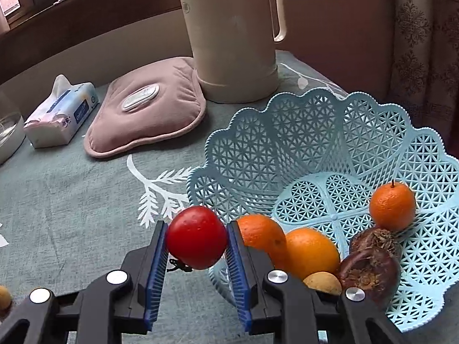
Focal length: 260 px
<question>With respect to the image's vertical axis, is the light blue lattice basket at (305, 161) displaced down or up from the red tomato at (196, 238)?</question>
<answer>up</answer>
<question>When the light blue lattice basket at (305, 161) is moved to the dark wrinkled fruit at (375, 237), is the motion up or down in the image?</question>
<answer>down</answer>
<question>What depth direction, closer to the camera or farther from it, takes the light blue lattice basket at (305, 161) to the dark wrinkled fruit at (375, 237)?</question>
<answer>closer</answer>
